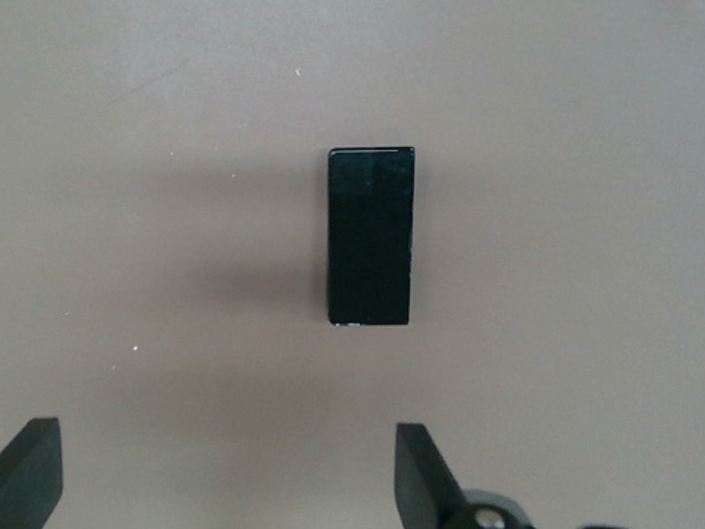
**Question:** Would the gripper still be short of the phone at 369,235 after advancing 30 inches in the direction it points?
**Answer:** no

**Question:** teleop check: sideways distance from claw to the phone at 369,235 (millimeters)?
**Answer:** Best guess: 98 millimeters to the right.

